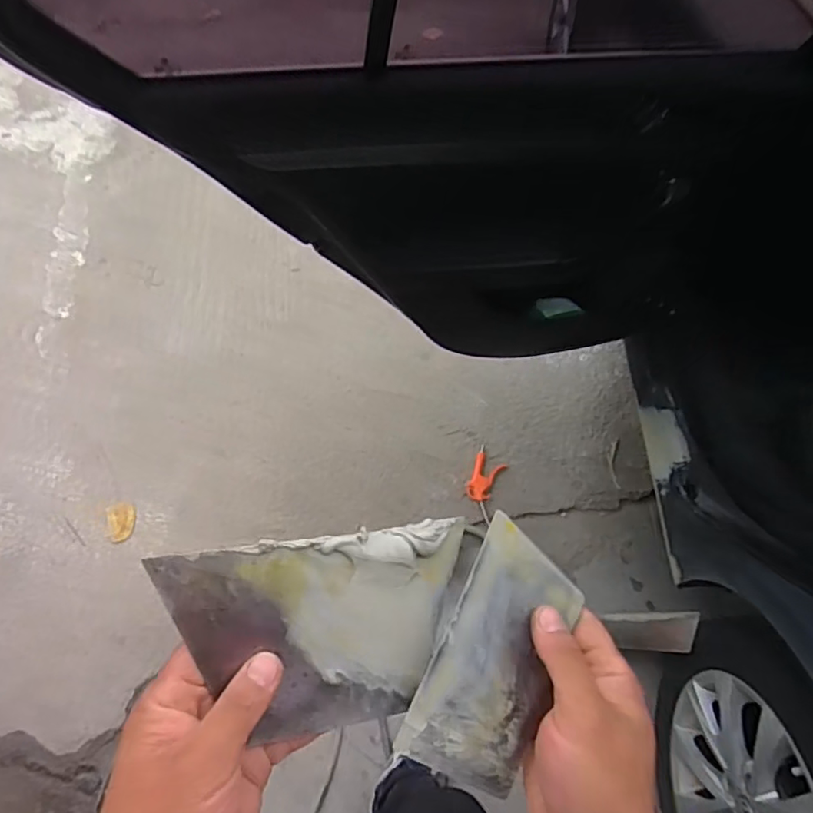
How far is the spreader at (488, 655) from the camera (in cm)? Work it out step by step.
Opposite edges: (545, 555), (446, 779)
Real span ≈ 14.4 cm
Span in the image = √((545 − 446)² + (779 − 555)²) = 245 px
Focal length ≈ 560 px
Depth = focal length × real span / span in the image = 560 × 14.4 / 245 = 32.9 cm
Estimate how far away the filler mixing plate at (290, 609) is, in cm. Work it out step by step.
Opposite edges: (142, 565), (464, 520)
Real span ≈ 18.5 cm
Span in the image = √((464 − 142)² + (565 − 520)²) = 325 px
Depth = focal length × real span / span in the image = 560 × 18.5 / 325 = 31.9 cm
